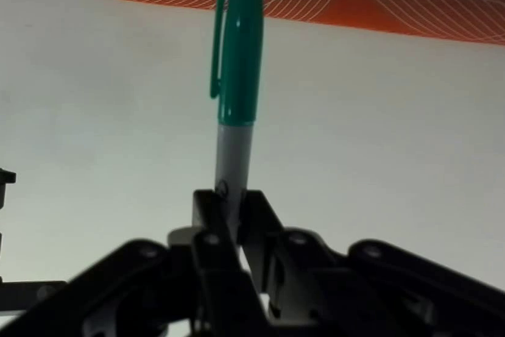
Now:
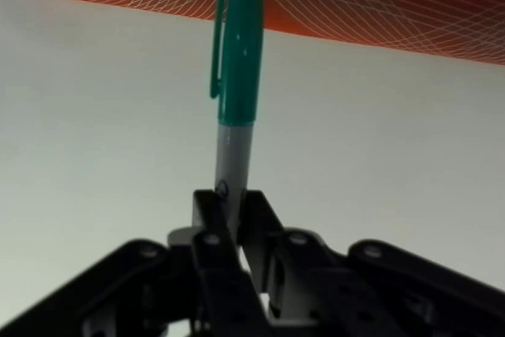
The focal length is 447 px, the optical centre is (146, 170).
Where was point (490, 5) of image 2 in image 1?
out of view
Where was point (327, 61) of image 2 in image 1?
[420, 66]
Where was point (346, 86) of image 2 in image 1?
[443, 92]
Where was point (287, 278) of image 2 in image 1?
on the gripper
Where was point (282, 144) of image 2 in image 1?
[371, 154]
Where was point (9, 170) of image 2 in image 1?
[85, 177]
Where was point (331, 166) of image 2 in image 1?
[428, 180]
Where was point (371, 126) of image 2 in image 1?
[472, 136]
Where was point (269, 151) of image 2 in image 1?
[357, 162]
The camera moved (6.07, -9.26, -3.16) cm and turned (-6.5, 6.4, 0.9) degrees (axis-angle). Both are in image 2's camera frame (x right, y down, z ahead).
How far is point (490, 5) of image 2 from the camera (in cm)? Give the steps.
In image 1: out of view, so can't triangulate
Estimated depth ≈ 79.4 cm
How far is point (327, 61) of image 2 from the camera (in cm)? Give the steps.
In image 1: (420, 66)
Lens distortion: small
With the camera's turn undone = (420, 66) rotated by (6.5, -6.4, -0.9) degrees = (361, 15)
Parallax in y = 15 - 61 = -46 px
Pixels from centre = 15 - 170 = -155 px
Depth = (focal length · move down - pixels from centre · move ahead) / parallax = (447 · (-9.26) - (-155) · (-3.16)) / (-46) = (-4139.22 - 489.8) / (-46) = -4629.02 / (-46) = 100.6 cm
